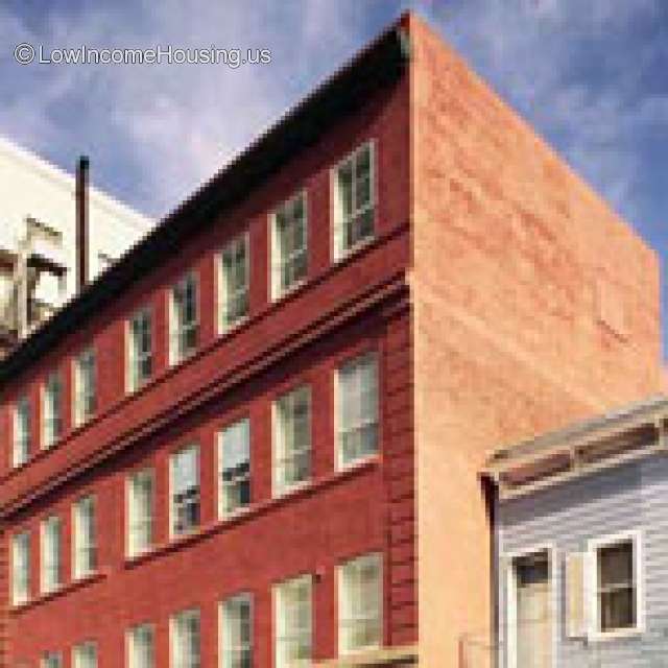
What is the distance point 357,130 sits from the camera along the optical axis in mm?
27094

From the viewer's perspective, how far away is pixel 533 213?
95.3 feet

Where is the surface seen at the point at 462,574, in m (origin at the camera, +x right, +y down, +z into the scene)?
(2.18, 4.07, 24.61)

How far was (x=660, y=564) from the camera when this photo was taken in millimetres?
22203

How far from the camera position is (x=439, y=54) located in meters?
26.8

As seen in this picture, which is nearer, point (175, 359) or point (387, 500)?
point (387, 500)

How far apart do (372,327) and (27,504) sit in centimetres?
1489

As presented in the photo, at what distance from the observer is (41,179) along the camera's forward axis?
5975 cm

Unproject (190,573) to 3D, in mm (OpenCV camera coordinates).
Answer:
(-2915, 4866, 29531)

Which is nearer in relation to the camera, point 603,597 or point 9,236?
point 603,597

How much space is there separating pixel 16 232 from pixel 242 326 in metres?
30.5

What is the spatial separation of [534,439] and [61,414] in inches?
605

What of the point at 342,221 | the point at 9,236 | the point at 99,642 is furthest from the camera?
the point at 9,236

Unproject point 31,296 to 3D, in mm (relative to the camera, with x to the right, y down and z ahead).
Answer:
(-11231, -1377, 54031)

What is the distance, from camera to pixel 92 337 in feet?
116

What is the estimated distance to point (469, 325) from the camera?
26.3m

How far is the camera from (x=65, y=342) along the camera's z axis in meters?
36.6

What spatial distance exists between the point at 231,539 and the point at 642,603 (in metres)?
9.11

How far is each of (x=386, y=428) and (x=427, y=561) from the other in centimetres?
246

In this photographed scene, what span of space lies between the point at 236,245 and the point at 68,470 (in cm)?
852

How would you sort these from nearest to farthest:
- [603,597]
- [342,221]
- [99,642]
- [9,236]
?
[603,597] → [342,221] → [99,642] → [9,236]

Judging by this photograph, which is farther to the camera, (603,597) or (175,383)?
(175,383)

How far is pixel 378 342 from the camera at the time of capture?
25.6 meters
